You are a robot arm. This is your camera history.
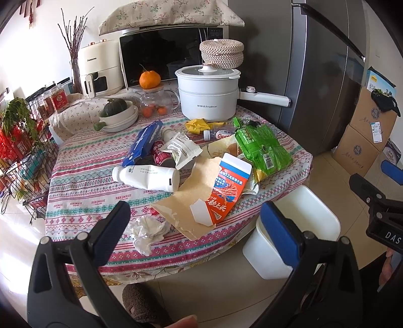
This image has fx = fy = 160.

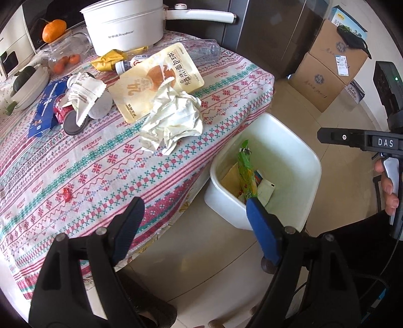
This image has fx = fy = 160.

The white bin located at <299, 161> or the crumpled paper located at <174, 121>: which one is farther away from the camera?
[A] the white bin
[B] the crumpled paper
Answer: [A]
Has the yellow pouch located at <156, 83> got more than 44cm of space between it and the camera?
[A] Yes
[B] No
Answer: [B]
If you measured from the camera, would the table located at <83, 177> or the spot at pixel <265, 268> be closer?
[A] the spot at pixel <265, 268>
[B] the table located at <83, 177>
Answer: [B]
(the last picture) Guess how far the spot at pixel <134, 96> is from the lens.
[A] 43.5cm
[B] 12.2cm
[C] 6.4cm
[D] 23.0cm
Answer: [D]
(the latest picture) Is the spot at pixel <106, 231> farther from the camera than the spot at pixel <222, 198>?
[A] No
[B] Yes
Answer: [A]
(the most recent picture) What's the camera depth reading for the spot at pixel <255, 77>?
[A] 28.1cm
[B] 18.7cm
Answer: [A]
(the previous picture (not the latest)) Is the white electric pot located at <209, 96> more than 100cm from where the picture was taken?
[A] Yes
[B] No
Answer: [B]
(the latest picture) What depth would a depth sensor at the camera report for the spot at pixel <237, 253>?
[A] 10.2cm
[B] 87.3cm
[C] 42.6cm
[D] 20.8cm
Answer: [C]
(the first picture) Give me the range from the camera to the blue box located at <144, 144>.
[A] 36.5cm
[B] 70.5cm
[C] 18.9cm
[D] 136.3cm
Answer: [A]
